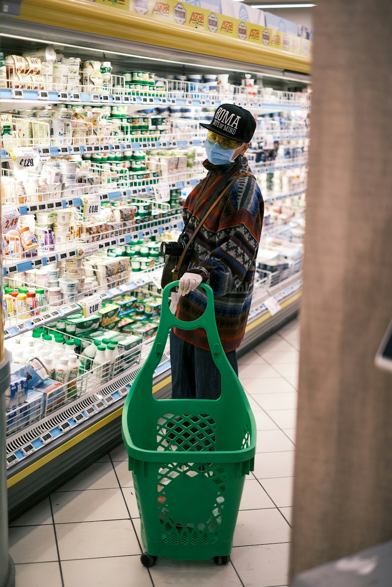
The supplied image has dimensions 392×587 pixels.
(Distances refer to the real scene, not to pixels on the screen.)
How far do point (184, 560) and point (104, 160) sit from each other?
235cm

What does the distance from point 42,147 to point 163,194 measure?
1.11 meters

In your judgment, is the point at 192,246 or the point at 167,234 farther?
the point at 167,234

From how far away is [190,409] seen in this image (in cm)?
237

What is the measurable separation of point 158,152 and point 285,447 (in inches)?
84.3

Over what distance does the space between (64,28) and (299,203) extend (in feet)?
14.4

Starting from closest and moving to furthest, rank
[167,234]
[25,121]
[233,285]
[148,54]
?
[233,285] < [25,121] < [148,54] < [167,234]

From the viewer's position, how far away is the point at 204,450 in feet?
8.07

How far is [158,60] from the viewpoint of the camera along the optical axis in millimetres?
3707

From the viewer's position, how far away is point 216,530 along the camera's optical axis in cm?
220

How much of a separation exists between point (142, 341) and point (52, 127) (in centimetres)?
150

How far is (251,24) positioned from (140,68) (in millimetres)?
876

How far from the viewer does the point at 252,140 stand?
482 cm

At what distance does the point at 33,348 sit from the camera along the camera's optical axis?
293 cm

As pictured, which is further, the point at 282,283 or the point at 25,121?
the point at 282,283

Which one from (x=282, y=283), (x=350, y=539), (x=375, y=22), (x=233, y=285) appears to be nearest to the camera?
(x=375, y=22)

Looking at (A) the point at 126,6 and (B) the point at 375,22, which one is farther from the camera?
(A) the point at 126,6

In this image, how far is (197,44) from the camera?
10.6 ft

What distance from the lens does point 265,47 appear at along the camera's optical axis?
4.05 m

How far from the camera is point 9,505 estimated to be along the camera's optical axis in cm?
240

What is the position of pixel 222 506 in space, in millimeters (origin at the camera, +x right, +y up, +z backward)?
(105, -831, -2135)

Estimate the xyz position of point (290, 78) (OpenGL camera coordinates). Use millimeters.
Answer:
(827, 1886, -4801)

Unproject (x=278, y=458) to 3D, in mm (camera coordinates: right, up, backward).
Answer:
(471, -938, -3107)
